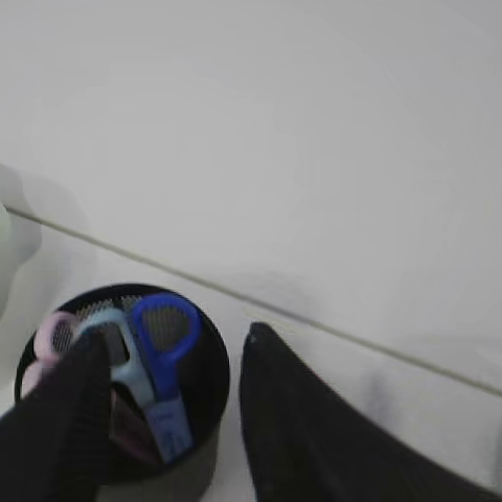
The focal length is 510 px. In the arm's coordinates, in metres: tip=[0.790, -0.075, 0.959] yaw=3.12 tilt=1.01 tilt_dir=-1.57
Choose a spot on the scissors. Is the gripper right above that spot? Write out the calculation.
Scissors: at (156, 360)
Where the gripper would land: (176, 427)
Gap right in the picture: about -0.007 m
Gap up in the picture: about 0.023 m
Picture right, in the arm's axes = (cos(yaw), sin(yaw)) = (cos(3.12), sin(3.12)) = (-1.000, 0.022)
Picture up, in the arm's axes = (-sin(yaw), cos(yaw)) = (-0.022, -1.000)
Move = gap right * picture right + gap up * picture up = -0.007 * (-1.000, 0.022) + 0.023 * (-0.022, -1.000) = (0.006, -0.023) m
Goal = tip + move = (0.790, -0.075) + (0.006, -0.023) = (0.796, -0.098) m
Distance to move = sqrt(0.006^2 + (-0.023)^2) = 0.024 m
Lined up (within 0.02 m)? 0.024 >= 0.02, so no
